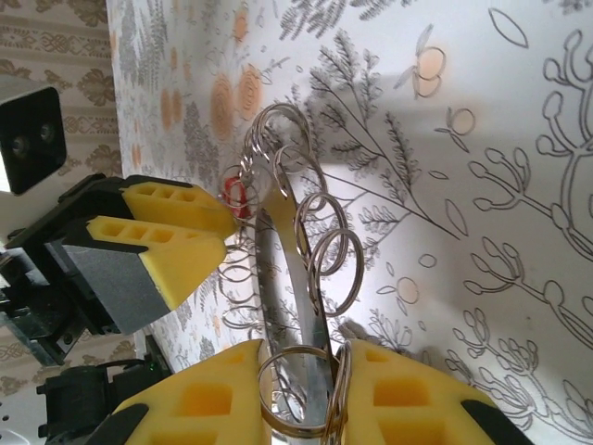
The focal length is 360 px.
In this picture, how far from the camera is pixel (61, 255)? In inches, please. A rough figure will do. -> 7 inches
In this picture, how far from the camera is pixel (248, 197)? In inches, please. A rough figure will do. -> 8 inches
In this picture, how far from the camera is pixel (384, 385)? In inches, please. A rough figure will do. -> 3 inches
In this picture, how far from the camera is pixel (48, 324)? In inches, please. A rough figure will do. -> 7 inches
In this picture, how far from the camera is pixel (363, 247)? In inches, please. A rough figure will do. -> 5 inches
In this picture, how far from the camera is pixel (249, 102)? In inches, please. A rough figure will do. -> 8 inches
